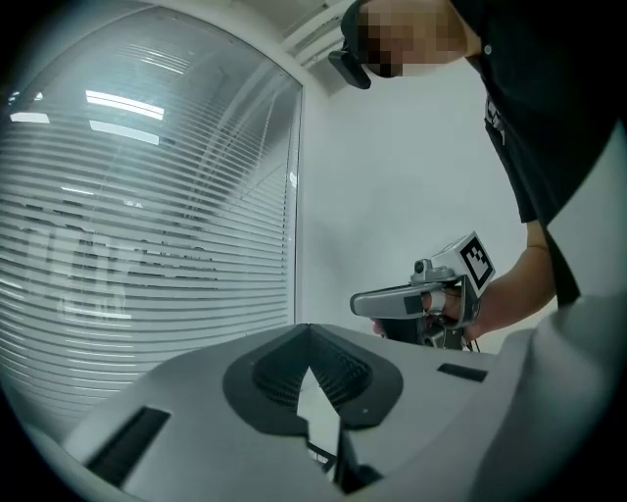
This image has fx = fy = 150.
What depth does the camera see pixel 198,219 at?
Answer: 11.9 inches
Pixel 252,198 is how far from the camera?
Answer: 16.7 inches
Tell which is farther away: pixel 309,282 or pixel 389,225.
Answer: pixel 309,282
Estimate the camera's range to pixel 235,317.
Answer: 13.5 inches
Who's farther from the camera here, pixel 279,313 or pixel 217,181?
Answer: pixel 279,313
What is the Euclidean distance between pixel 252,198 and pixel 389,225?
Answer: 17.6 inches
